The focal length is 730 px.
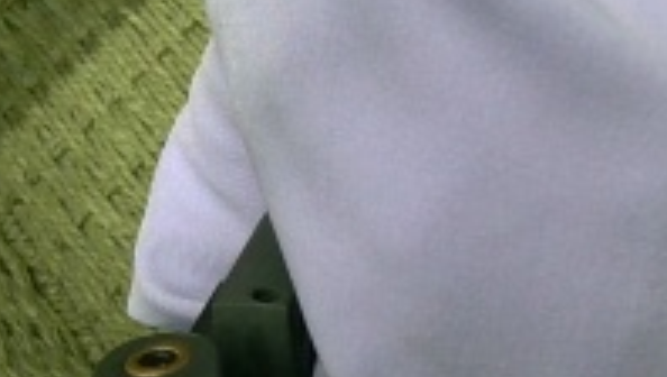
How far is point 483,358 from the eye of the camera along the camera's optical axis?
0.231ft

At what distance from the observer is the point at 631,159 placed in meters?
0.066

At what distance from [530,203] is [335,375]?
2.6 cm

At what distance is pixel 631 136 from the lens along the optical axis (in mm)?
66

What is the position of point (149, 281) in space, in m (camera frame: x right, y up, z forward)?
(-0.030, -0.016, 0.129)

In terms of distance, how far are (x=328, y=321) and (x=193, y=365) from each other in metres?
0.014

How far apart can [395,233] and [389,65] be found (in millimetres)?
16

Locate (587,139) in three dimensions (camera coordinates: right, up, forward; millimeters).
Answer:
(24, 5, 67)

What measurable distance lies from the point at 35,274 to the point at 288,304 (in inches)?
8.33

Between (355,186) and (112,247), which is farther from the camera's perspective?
(112,247)

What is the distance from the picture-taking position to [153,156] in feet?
0.854

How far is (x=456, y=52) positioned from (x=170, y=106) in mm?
205

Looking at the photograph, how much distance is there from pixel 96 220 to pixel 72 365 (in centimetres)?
5.1

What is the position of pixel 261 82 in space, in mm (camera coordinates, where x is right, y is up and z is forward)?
(-7, 11, 79)

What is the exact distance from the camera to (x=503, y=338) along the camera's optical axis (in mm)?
70

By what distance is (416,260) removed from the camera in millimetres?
72

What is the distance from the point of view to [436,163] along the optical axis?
0.071 metres

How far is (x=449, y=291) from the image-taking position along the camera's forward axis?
0.071m

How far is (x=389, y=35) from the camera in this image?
0.233 ft

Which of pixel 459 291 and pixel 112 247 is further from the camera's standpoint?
pixel 112 247

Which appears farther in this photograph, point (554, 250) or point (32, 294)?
point (32, 294)
